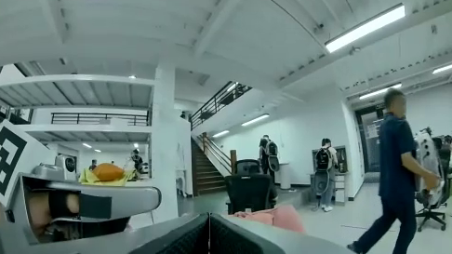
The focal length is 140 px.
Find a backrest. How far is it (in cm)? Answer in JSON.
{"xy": [246, 190], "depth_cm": 151.1}
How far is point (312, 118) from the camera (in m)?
3.24
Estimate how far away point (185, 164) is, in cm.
368.4
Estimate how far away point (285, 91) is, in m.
3.11
